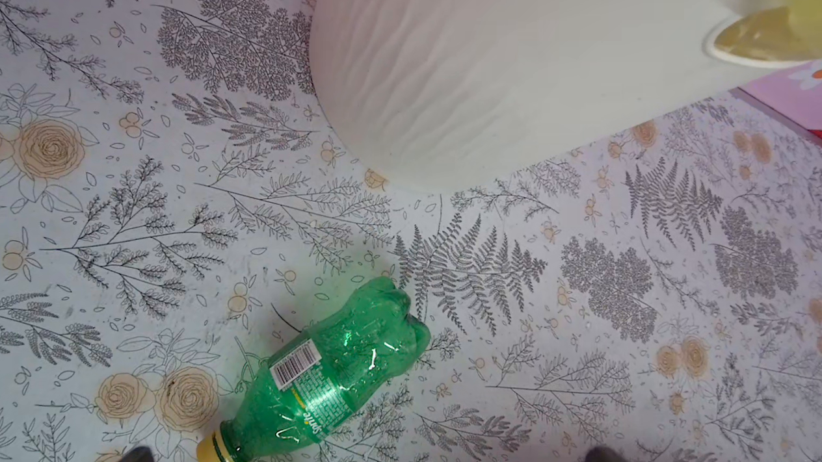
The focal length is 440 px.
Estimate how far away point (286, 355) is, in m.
0.283
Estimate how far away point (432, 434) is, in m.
0.351
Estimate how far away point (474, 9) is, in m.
0.183
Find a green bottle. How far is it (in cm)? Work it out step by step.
Location: (317, 382)
Edges: (278, 350), (337, 425)
Apparent span = √((337 − 278)² + (425 − 350)²) = 95 px
Actual span ≈ 5.7 cm
Distance from the camera = focal length × actual span ÷ apparent span = 440 × 5.7 ÷ 95 = 26.4 cm
